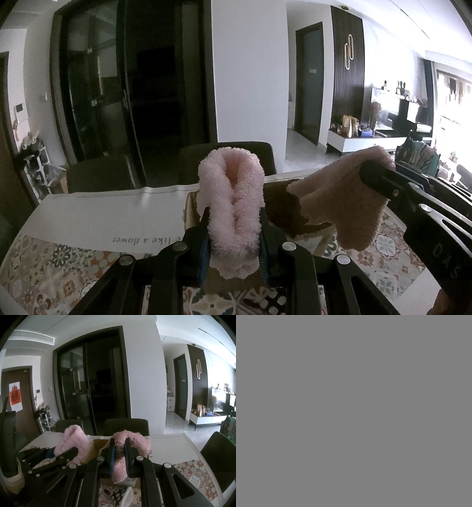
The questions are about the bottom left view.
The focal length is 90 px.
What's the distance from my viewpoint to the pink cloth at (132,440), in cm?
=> 12 cm
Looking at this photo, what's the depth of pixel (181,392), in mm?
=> 2603 mm
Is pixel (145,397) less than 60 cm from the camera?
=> no
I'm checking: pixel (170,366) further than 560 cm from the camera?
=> no
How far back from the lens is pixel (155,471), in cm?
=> 6 cm
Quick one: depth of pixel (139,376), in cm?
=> 125 cm
